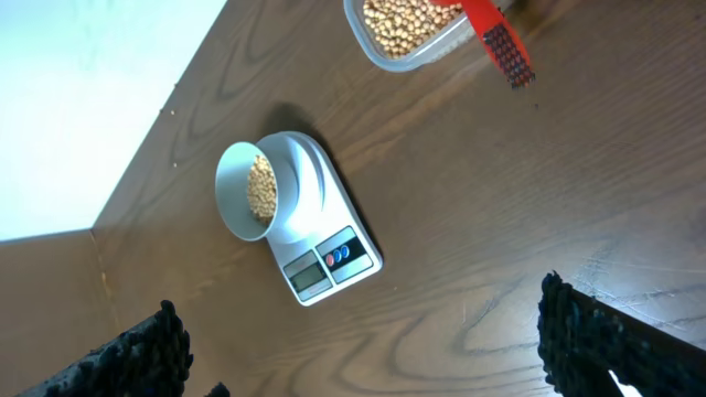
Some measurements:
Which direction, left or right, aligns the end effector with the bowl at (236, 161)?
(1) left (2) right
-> (1) left
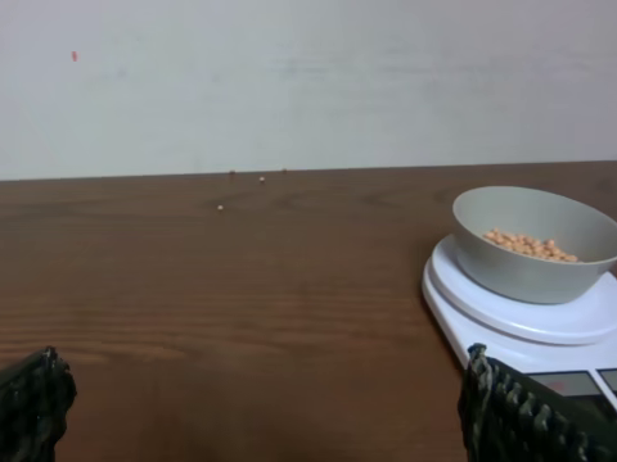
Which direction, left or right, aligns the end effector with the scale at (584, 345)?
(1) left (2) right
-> (2) right
